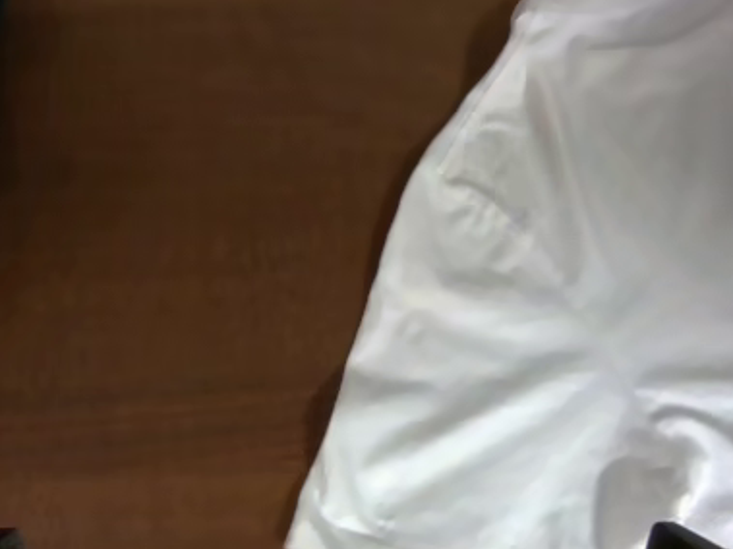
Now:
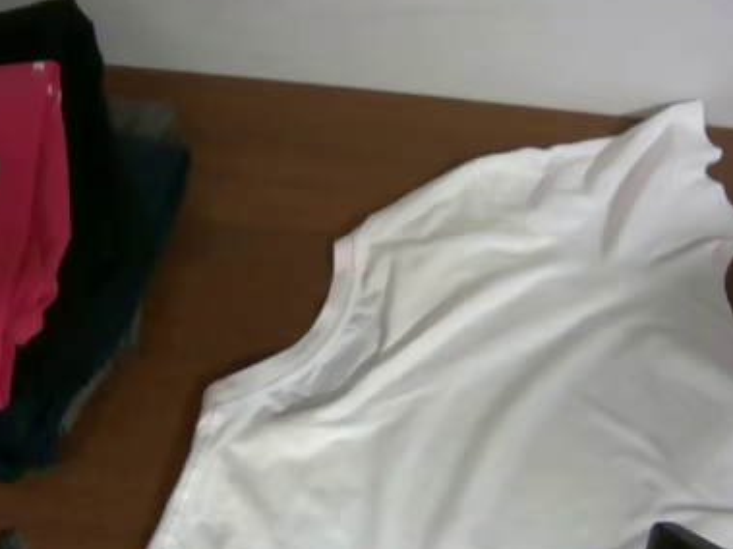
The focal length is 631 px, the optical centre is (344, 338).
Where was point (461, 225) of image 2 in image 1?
out of view
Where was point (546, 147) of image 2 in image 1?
out of view
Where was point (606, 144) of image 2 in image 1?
out of view
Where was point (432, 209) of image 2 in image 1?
out of view
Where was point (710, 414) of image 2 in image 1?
[713, 169]
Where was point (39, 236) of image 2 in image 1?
out of view
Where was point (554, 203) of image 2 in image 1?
out of view
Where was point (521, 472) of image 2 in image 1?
[472, 269]
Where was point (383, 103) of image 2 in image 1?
out of view
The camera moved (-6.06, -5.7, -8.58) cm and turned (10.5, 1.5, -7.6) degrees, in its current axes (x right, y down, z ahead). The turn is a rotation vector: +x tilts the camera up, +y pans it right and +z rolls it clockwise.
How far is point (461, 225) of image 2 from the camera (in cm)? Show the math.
In image 1: out of view, so can't triangulate
Depth by eye ≈ 50.1 cm
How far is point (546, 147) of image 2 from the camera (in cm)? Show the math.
In image 1: out of view, so can't triangulate
Depth by eye ≈ 54.1 cm
